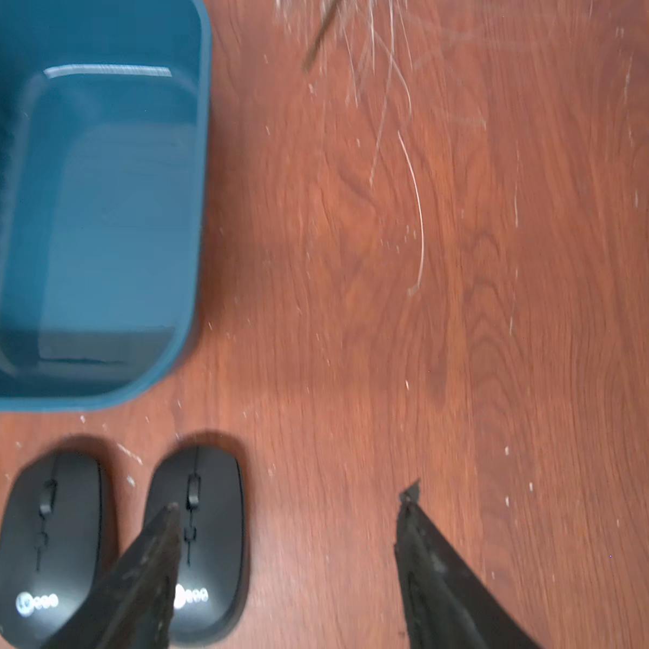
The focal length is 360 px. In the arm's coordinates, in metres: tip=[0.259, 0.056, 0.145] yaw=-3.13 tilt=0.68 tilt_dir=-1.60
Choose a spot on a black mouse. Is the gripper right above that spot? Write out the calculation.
Black mouse: at (58, 537)
Where the gripper would land: (293, 459)
Error right in the picture ~ -0.124 m
Error up in the picture ~ -0.034 m
Picture right, in the arm's axes = (cos(yaw), sin(yaw)) = (cos(-3.13), sin(-3.13)) = (-1.000, -0.012)
Picture up, in the arm's axes = (-sin(yaw), cos(yaw)) = (0.012, -1.000)
Move = error right * picture right + error up * picture up = -0.124 * (-1.000, -0.012) + (-0.034) * (0.012, -1.000) = (0.124, 0.035) m
Goal = tip + move = (0.259, 0.056) + (0.124, 0.035) = (0.383, 0.091) m
Length of the move = sqrt(0.124**2 + 0.035**2) = 0.129 m
Lined up (within 0.02 m)? 0.129 >= 0.02, so no
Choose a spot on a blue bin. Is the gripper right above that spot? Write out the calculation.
Blue bin: at (30, 287)
Where the gripper would land: (293, 459)
Error right in the picture ~ -0.174 m
Error up in the picture ~ 0.101 m
Picture right, in the arm's axes = (cos(yaw), sin(yaw)) = (cos(-3.13), sin(-3.13)) = (-1.000, -0.012)
Picture up, in the arm's axes = (-sin(yaw), cos(yaw)) = (0.012, -1.000)
Move = error right * picture right + error up * picture up = -0.174 * (-1.000, -0.012) + 0.101 * (0.012, -1.000) = (0.175, -0.099) m
Goal = tip + move = (0.259, 0.056) + (0.175, -0.099) = (0.434, -0.043) m
Length of the move = sqrt(0.175**2 + (-0.099)**2) = 0.201 m
Lined up (within 0.02 m)? 0.201 >= 0.02, so no
